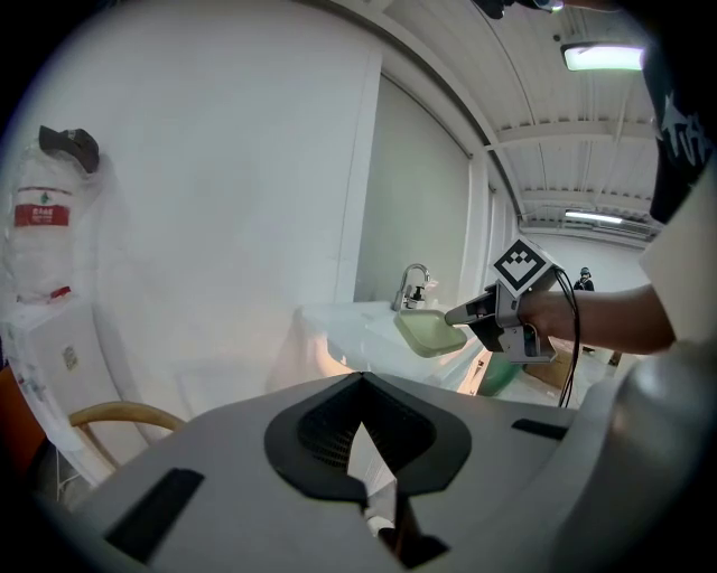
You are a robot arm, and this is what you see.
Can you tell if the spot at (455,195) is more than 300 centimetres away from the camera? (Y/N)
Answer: N.
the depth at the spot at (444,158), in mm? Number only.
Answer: 1317
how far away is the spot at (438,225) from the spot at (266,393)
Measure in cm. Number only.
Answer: 166.6
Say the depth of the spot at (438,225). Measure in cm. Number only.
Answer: 136.2
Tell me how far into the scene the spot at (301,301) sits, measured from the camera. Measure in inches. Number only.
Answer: 25.0
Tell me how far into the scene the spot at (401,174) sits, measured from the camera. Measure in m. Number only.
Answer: 1.022
